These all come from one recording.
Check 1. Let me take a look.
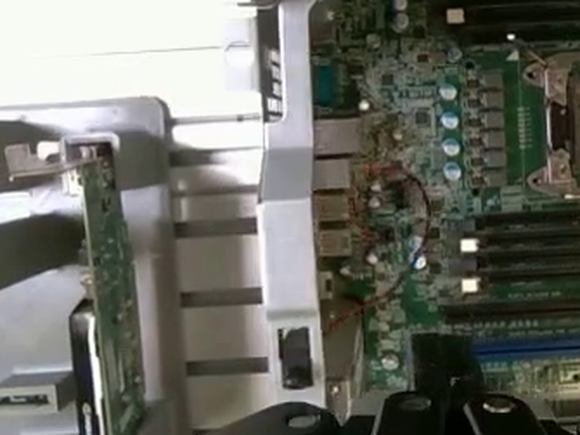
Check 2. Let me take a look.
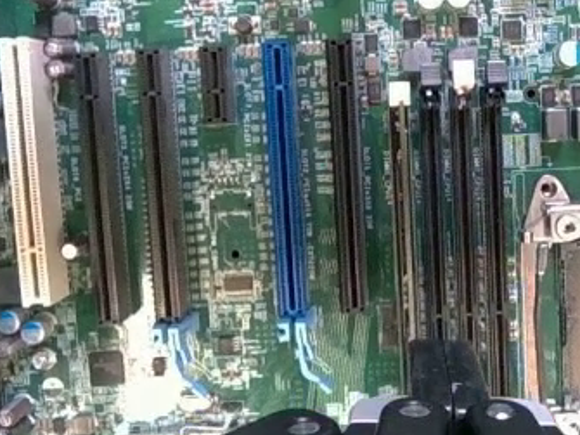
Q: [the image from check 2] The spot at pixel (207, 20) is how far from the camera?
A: The camera is 0.230 m from the spot at pixel (207, 20).
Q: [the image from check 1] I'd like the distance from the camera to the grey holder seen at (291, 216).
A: Depth: 0.213 m.
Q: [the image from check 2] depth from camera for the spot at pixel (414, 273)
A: Around 0.231 m.
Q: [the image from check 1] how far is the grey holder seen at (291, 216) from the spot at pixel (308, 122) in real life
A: 0.034 m or so.
